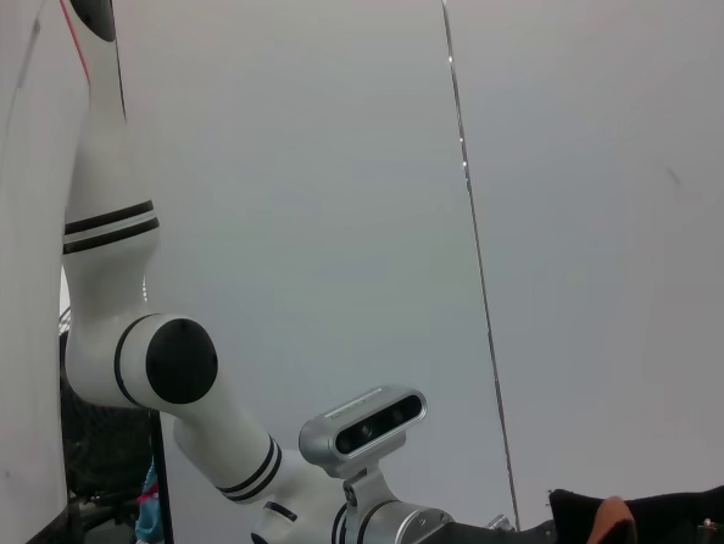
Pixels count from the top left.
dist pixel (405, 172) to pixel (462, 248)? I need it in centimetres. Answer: approximately 11.3 cm
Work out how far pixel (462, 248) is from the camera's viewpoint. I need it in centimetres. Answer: approximately 87.3 cm
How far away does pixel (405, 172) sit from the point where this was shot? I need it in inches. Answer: approximately 34.6 in
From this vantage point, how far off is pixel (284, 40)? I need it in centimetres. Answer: approximately 89.1 cm
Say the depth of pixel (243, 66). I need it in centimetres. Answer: approximately 89.1 cm
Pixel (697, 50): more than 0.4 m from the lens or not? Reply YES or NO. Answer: YES
